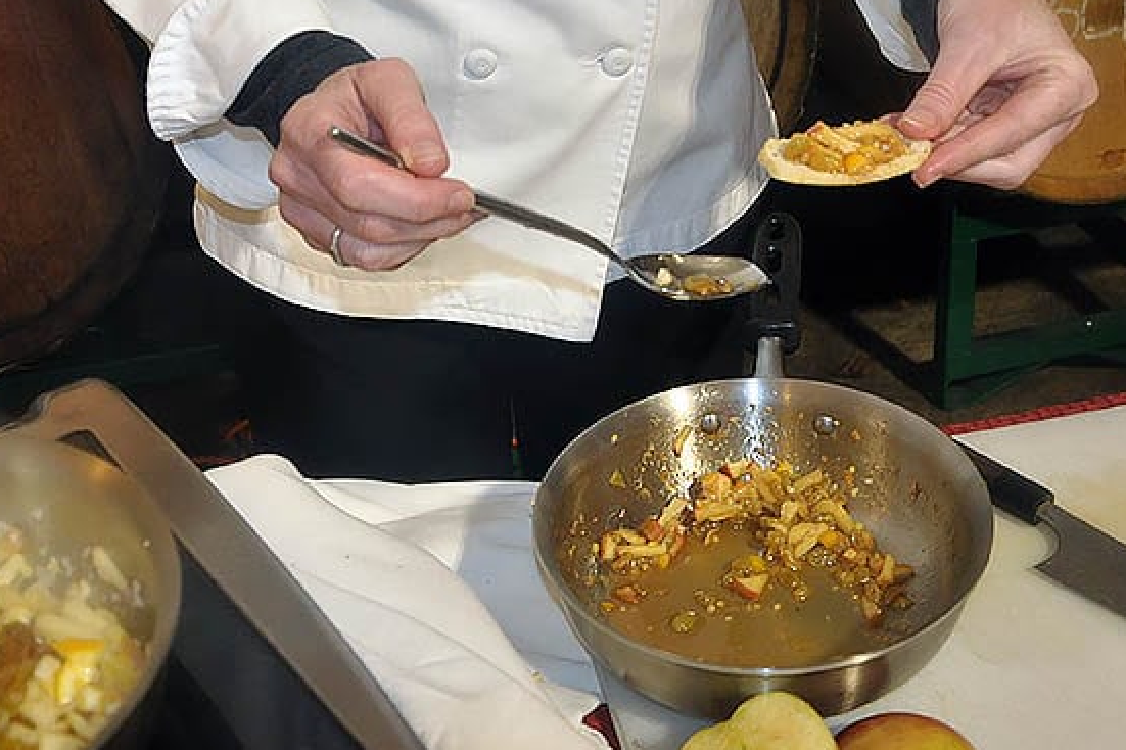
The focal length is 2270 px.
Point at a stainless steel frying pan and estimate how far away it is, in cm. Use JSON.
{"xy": [769, 432], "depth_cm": 143.4}
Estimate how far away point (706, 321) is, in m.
1.74
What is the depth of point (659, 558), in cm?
136.3
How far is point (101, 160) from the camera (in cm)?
214.1
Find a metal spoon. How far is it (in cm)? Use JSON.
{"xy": [638, 268], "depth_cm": 160.0}
